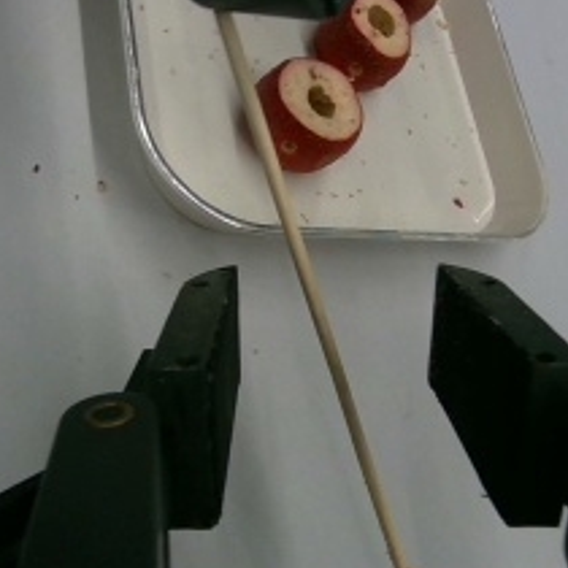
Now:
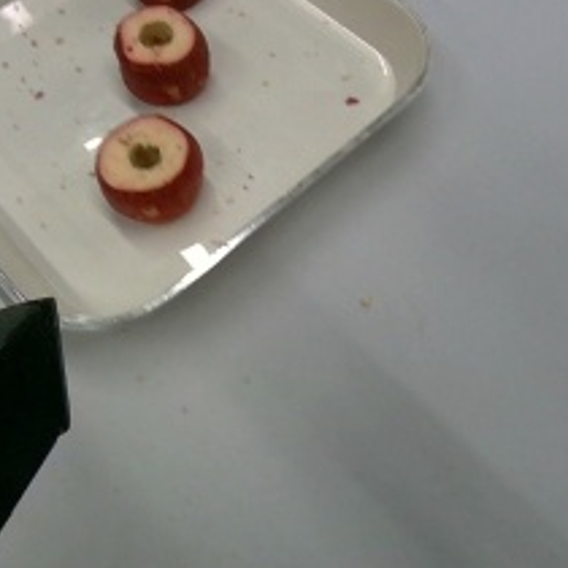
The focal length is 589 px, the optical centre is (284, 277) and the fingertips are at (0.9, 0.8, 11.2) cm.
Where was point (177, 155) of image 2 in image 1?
[347, 125]
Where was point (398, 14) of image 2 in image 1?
[535, 175]
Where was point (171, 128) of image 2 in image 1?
[354, 101]
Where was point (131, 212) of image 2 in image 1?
[275, 134]
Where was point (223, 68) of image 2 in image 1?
[388, 92]
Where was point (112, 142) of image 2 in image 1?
[303, 65]
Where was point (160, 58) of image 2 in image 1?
[374, 41]
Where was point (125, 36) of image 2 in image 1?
out of view
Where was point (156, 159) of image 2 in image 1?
[328, 113]
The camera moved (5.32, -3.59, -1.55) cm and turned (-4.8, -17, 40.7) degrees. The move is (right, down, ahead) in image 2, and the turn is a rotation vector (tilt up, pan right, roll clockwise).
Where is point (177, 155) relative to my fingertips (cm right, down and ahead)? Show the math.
Same point in image 1: (347, 125)
Lens distortion: small
Corrected for the turn = (347, 125) rotated by (4.8, 17, -40.7) degrees = (378, -1)
Parallax in x = 378 − 177 = 201 px
Pixels from centre = 378 − 284 = 94 px
Depth = (focal length × move right − pixels from centre × move ahead) ÷ parallax = (589 × 5.32 − 94 × (-1.55)) ÷ 201 = (3133.48 − (-145.7)) ÷ 201 = 3279.18 ÷ 201 = 16.3 cm
Right of the camera = (x − centre x) × depth ÷ focal length = (177 − 284) × 16.3 ÷ 589 = -3.0 cm
Down from the camera = (y − centre y) × depth ÷ focal length = (155 − 277) × 16.3 ÷ 589 = -3.4 cm
Offset = (right, down, depth) − fingertips = (-3.0, -3.4, 16.3) − (0.9, 0.8, 11.2) = (-3.9, -4.2, 5.1) cm
Would closing now pinch that exact spot? no
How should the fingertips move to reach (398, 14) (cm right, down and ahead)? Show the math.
Same point in image 1: (535, 175)
Lens distortion: small
Corrected for the turn = (535, 175) rotated by (4.8, 17, -40.7) degrees = (590, -130)
Parallax in x = 590 − 398 = 192 px
Pixels from centre = 590 − 284 = 306 px
Depth = (focal length × move right − pixels from centre × move ahead) ÷ parallax = (589 × 5.32 − 306 × (-1.55)) ÷ 192 = (3133.48 − (-474.3)) ÷ 192 = 3607.78 ÷ 192 = 18.8 cm
Right of the camera = (x − centre x) × depth ÷ focal length = (398 − 284) × 18.8 ÷ 589 = 3.6 cm
Down from the camera = (y − centre y) × depth ÷ focal length = (14 − 277) × 18.8 ÷ 589 = -8.4 cm
Offset = (right, down, depth) − fingertips = (3.6, -8.4, 18.8) − (0.9, 0.8, 11.2) = (2.7, -9.2, 7.6) cm
Would closing now pinch that exact spot? no
